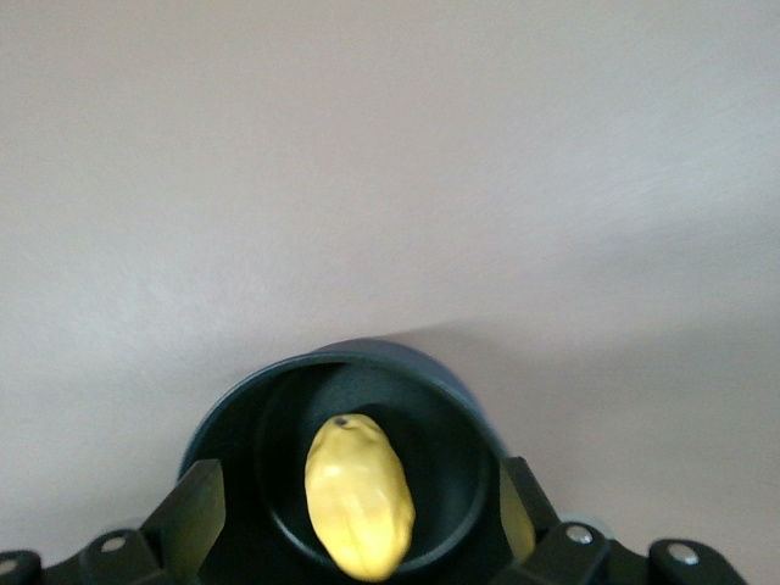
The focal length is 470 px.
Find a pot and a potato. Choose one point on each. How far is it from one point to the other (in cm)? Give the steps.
Pot: at (343, 372), depth ~ 30.4 cm
Potato: at (357, 497), depth ~ 25.0 cm
Difference across the image ~ 6.0 cm
Depth difference = 30.4 - 25.0 = 5.4 cm
Straight-line distance = sqrt(difference across the image**2 + depth difference**2) = sqrt(6.0**2 + 5.4**2) = 8.1 cm
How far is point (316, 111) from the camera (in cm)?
29.9
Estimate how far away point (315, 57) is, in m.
0.297
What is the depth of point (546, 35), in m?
0.281
